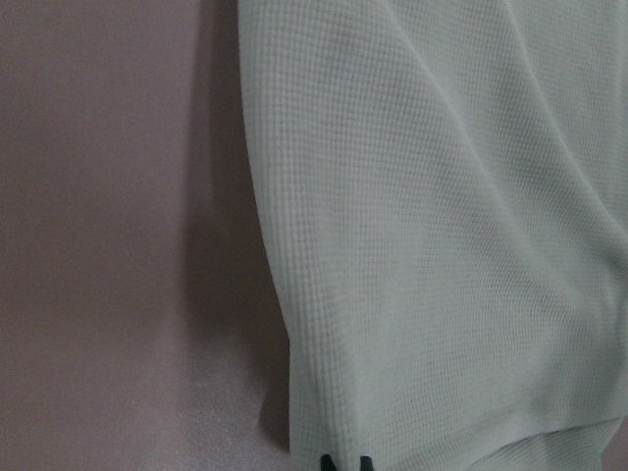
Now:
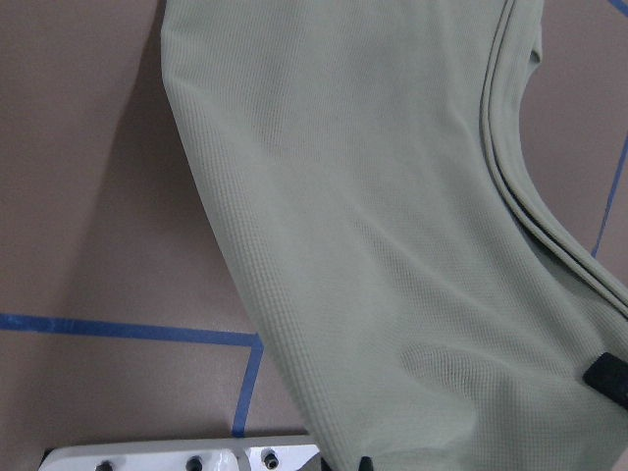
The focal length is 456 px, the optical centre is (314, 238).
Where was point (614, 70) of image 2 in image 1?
out of view
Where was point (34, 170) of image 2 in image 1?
out of view
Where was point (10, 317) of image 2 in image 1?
out of view
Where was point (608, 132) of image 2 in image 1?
out of view
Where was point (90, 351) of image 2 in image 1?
out of view
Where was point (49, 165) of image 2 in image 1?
out of view
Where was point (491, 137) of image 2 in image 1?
out of view
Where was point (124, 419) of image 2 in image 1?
out of view
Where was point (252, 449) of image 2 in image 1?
out of view
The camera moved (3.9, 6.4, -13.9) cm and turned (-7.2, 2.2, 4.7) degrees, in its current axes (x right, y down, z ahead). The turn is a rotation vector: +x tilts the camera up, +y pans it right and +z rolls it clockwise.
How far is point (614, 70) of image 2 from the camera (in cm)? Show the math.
In image 1: out of view, so can't triangulate
Depth by eye ≈ 48.8 cm
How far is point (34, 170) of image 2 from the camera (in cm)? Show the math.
In image 1: out of view, so can't triangulate
Depth by eye ≈ 26.2 cm
